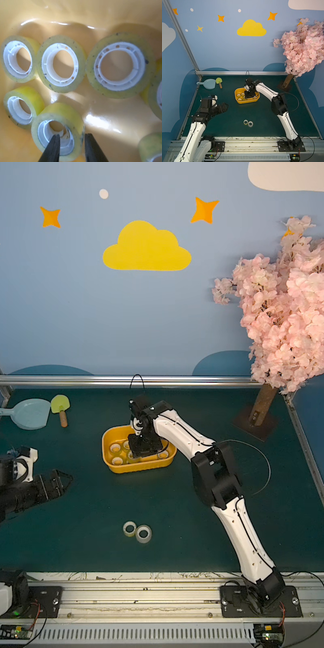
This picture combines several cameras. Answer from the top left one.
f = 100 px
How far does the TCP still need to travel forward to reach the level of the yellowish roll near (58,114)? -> 6 millimeters
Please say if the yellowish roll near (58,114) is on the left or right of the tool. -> Left
